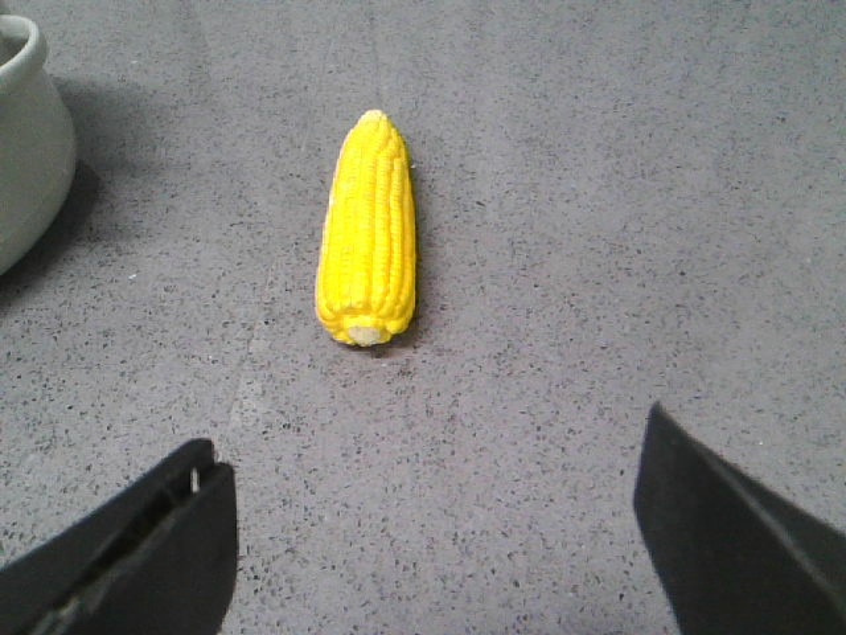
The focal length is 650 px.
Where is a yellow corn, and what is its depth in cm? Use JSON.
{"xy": [368, 252], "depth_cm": 32.8}
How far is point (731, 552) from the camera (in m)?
0.084
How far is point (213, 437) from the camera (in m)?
0.315
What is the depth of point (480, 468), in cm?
30.1
